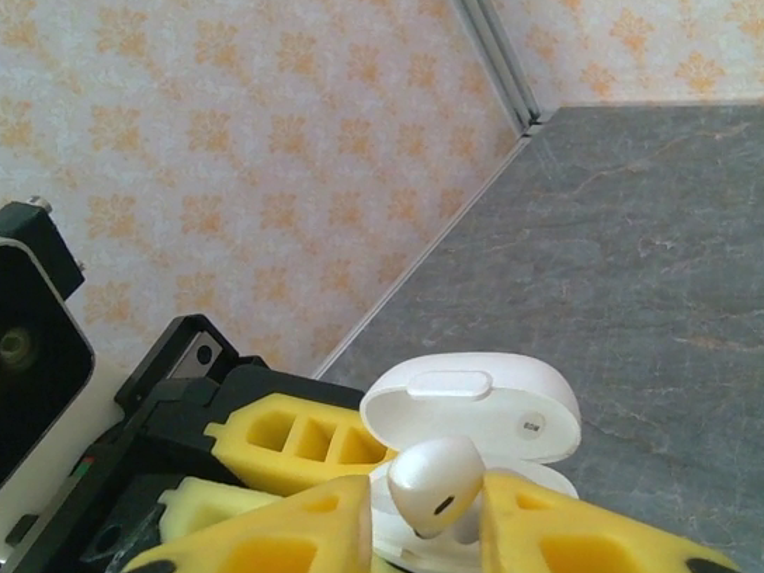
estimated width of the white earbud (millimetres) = 17
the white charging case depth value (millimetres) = 101
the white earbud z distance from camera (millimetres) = 94
